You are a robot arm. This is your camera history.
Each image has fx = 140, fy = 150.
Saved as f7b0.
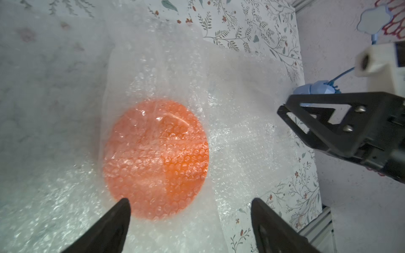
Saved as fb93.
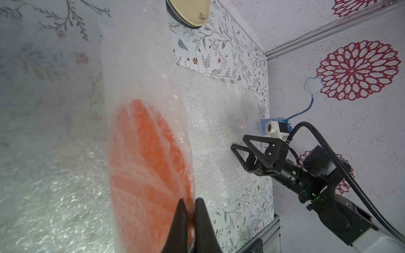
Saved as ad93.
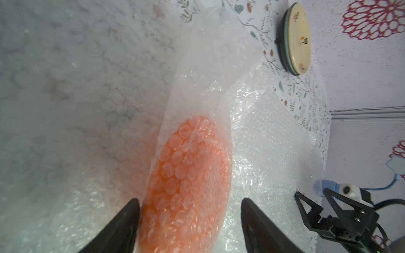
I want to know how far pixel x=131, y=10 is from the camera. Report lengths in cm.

13.7 centimeters

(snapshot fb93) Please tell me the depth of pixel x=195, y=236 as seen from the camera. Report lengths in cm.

6.3 centimeters

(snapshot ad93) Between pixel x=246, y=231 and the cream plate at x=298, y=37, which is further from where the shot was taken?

The cream plate at x=298, y=37

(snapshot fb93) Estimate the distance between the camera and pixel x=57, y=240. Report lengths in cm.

16.1 centimeters

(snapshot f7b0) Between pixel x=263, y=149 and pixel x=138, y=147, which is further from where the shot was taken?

Pixel x=263, y=149

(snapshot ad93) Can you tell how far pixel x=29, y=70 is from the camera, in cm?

9.9 centimeters

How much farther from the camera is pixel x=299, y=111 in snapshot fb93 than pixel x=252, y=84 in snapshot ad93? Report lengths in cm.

39.8 centimeters

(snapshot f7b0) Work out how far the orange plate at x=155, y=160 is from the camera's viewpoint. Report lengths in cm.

19.4 centimeters

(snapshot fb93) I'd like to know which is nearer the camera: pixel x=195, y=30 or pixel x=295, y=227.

Pixel x=195, y=30

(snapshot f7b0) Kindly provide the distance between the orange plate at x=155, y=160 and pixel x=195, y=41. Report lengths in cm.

21.7 centimeters

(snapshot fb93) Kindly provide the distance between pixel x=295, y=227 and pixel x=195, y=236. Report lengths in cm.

77.1 centimeters

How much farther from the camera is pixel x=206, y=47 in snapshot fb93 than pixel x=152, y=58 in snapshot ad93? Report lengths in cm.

22.1 centimeters

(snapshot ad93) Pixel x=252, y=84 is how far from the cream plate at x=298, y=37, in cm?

19.9 centimeters

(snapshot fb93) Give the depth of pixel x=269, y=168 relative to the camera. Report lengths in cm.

32.3 centimeters

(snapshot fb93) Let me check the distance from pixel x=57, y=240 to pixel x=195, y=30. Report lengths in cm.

42.2 centimeters

